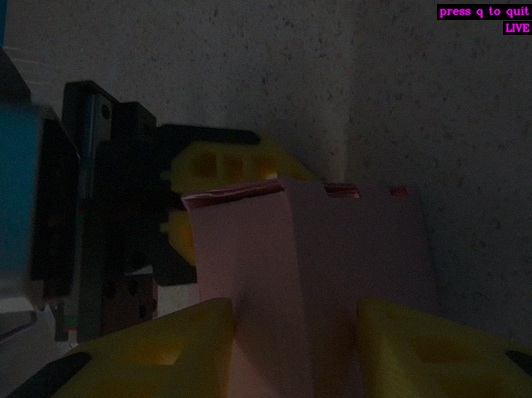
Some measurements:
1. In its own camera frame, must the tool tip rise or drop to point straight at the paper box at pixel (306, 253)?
Up
